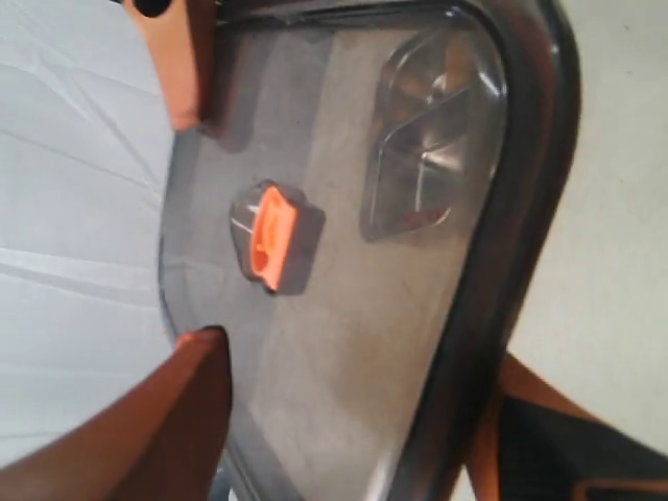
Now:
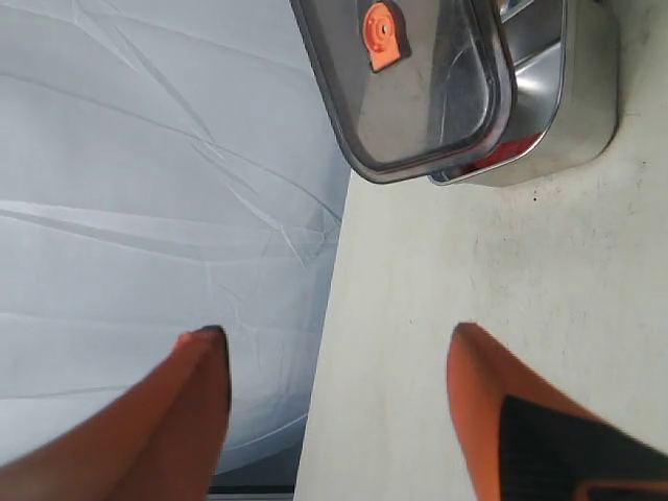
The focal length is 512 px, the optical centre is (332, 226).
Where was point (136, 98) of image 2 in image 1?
[84, 145]
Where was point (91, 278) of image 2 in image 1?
[24, 321]
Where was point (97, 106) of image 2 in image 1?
[45, 152]
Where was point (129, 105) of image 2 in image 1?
[78, 152]
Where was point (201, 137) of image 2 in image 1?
[148, 185]
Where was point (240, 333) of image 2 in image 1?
hidden
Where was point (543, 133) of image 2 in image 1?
[451, 207]
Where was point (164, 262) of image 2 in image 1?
[101, 306]
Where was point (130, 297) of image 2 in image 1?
[64, 342]
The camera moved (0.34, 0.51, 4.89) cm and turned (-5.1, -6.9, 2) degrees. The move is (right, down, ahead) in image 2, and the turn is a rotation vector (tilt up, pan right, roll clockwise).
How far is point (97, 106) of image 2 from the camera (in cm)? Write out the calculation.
Match in image 1: (45, 152)
Lens distortion: small
Without the rotation = (45, 152) rotated by (5.1, 6.9, -2) degrees = (115, 119)
Parallax in x = 115 - 97 = 18 px
Pixels from centre = 115 - 332 = -217 px
Depth = (focal length * move right - pixels from centre * move ahead) / parallax = (512 * 0.34 - (-217) * 4.89) / 18 = (174.08 - (-1061.13)) / 18 = 1235.21 / 18 = 68.6 cm
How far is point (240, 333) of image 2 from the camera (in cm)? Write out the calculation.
Match in image 1: hidden, so can't triangulate
Depth by eye ~ 76.4 cm
